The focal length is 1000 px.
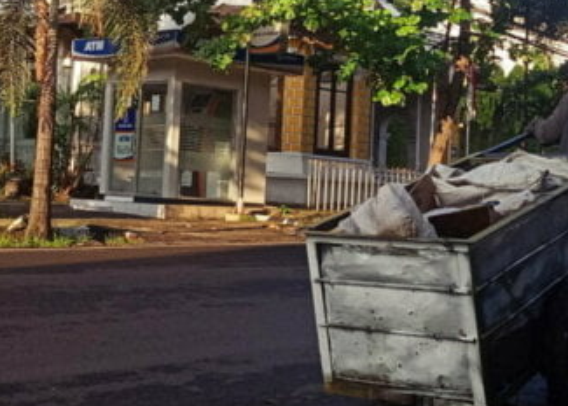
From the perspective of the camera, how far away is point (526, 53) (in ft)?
63.0

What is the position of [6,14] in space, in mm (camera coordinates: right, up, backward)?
(-3556, 2397, -12510)

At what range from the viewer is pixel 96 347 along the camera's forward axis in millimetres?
6114

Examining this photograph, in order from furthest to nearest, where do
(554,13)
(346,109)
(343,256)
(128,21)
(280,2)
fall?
(346,109) → (554,13) → (280,2) → (128,21) → (343,256)

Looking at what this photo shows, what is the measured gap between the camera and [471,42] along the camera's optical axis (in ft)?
57.0

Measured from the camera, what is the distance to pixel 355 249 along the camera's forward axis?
12.6 ft

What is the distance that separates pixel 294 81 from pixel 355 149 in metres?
2.69

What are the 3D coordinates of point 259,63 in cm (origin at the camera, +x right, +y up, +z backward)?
(-47, 265, -1901)

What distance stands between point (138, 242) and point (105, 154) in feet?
20.5

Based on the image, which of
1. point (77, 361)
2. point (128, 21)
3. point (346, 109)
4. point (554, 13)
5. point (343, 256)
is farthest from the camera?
point (346, 109)

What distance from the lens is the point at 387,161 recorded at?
2591 centimetres

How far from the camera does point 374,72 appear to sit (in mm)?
16108

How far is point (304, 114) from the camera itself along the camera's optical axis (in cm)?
2318

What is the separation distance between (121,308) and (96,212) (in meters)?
11.7

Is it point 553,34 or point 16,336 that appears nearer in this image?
point 16,336

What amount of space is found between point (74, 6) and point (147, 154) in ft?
24.6

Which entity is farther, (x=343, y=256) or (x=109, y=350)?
(x=109, y=350)

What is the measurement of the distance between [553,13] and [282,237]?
6958 mm

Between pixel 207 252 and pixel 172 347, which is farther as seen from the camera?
pixel 207 252

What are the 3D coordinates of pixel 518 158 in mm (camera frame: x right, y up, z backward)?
(1077, 211, -4712)

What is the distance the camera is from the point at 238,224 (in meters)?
18.3

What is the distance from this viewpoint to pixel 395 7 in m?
15.8

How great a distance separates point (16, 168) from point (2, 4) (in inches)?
424
